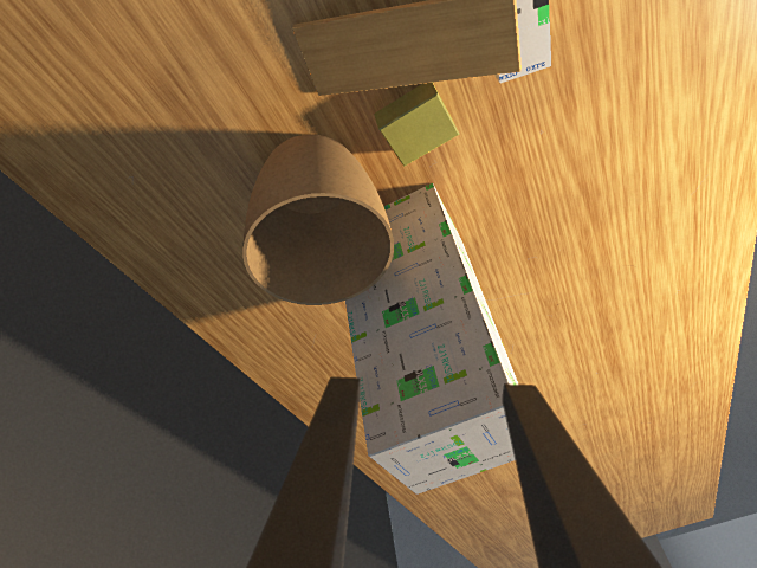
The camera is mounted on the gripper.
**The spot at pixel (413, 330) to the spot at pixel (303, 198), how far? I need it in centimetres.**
About 10.5 centimeters

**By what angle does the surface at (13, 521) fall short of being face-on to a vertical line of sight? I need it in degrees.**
About 90°

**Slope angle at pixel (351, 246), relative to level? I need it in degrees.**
About 82°

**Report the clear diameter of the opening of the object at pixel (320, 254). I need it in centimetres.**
About 8.7 centimeters

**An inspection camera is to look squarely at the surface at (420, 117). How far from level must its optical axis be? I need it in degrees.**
About 90°

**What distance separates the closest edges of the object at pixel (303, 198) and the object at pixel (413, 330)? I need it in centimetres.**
About 0.8 centimeters

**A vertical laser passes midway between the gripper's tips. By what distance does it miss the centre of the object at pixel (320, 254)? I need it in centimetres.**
About 11.8 centimeters

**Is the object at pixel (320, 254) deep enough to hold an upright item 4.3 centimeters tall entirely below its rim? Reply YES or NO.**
YES

